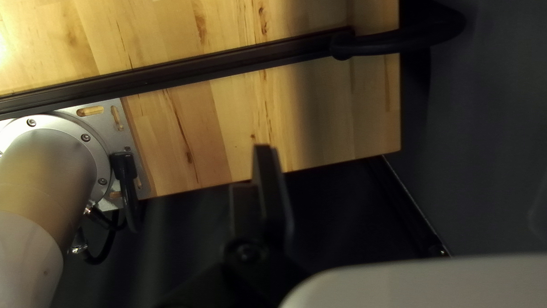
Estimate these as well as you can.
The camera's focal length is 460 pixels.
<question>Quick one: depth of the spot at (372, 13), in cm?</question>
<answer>46.0 cm</answer>
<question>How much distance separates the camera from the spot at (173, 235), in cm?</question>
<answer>61.3 cm</answer>
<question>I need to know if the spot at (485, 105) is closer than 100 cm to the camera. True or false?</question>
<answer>True</answer>
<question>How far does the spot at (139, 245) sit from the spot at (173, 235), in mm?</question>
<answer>49 mm</answer>
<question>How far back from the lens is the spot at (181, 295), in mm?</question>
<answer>99 mm</answer>
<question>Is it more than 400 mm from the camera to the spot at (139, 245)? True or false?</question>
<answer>True</answer>
